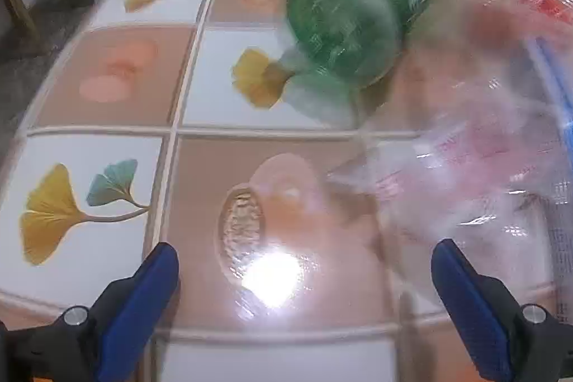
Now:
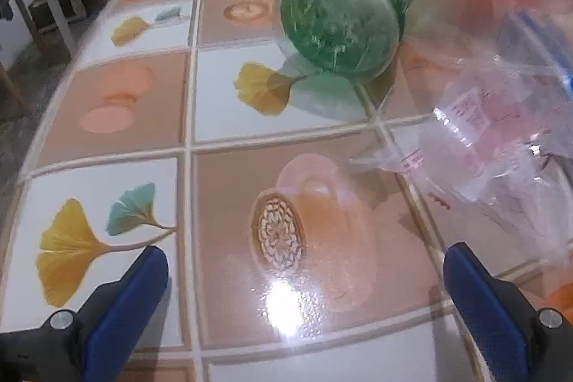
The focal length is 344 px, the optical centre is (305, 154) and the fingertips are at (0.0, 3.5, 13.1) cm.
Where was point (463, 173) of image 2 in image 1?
[436, 207]
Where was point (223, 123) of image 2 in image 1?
[213, 109]
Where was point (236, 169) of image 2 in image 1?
[216, 158]
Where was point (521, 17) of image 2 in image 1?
[536, 46]
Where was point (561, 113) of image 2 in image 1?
[551, 155]
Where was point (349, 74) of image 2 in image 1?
[345, 77]
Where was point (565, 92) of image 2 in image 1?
[560, 137]
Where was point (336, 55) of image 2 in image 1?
[333, 56]
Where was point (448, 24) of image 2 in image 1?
[458, 39]
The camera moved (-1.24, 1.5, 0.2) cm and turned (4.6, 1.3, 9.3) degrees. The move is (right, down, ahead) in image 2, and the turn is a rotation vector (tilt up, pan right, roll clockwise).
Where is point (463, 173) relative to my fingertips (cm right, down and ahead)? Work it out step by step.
Match in image 1: (436, 207)
Lens distortion: noticeable, but triangulation still works here
Corrected for the turn = (436, 207) rotated by (-4.6, -1.3, -9.3) degrees = (438, 213)
Shift in y = 213 - 173 = 40 px
Pixels from centre = 213 - 154 = 59 px
Depth = (focal length × move down - pixels from centre × move ahead) / shift = (344 × 1.5 - 59 × 0.2) / 40 = (516 - 11.8) / 40 = 504.2 / 40 = 12.6 cm
Right of the camera ≈ 6.2 cm
Down from the camera ≈ 0.8 cm
Offset = (right, down, depth) - fingertips = (6.2, 0.8, 12.6) - (0.0, 3.5, 13.1) = (6.2, -2.7, -0.5) cm
Would closing now pinch that exact spot? no
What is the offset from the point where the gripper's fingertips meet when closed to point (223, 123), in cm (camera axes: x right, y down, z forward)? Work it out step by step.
Match in image 1: (213, 109)
Lens distortion: small
Corrected for the turn = (213, 109) rotated by (-4.6, -1.3, -9.3) degrees = (201, 153)
Shift in y = 153 - 123 = 30 px
Pixels from centre = 153 - 154 = -1 px
Depth = (focal length × move down - pixels from centre × move ahead) / shift = (344 × 1.5 - (-1) × 0.2) / 30 = (516 - (-0.2)) / 30 = 516.2 / 30 = 17.2 cm
Right of the camera = (x - centre x) × depth / focal length = (223 - 305) × 17.2 / 344 = -4.1 cm
Down from the camera = (y - centre y) × depth / focal length = (123 - 154) × 17.2 / 344 = -1.5 cm
Offset = (right, down, depth) - fingertips = (-4.1, -1.5, 17.2) - (0.0, 3.5, 13.1) = (-4.1, -5.0, 4.1) cm
Would closing now pinch that exact spot? no
